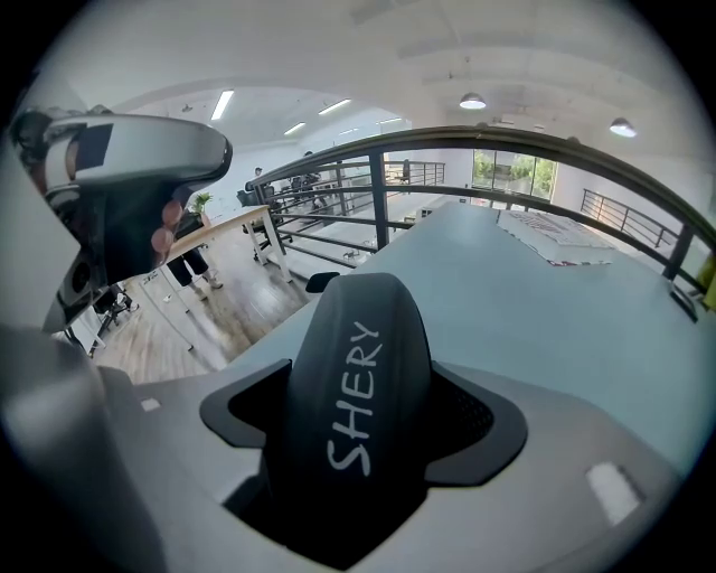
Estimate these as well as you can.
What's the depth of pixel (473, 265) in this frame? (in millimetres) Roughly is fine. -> 193
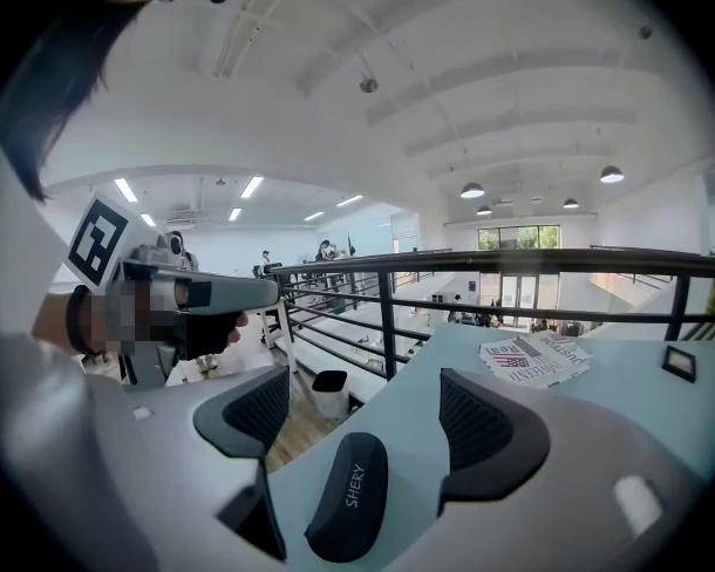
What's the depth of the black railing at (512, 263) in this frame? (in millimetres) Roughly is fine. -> 496
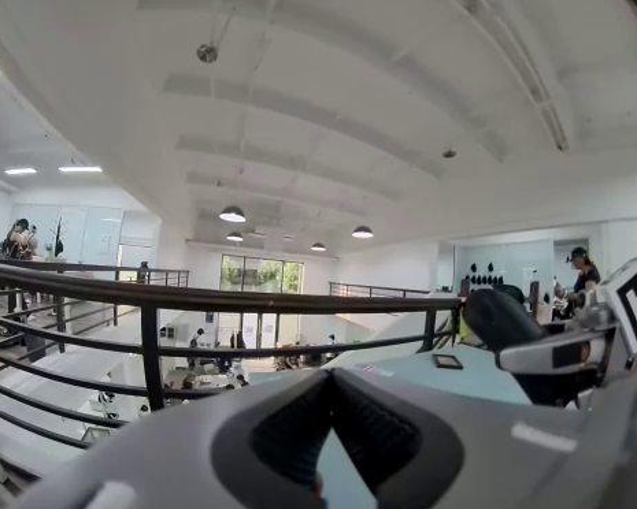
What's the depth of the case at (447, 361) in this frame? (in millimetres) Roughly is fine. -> 732
